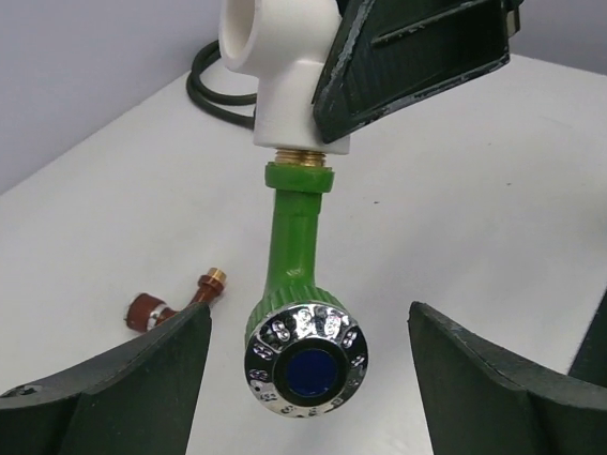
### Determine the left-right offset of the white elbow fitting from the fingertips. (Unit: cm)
Left: 1.0 cm

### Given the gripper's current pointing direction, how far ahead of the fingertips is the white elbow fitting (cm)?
5.7 cm

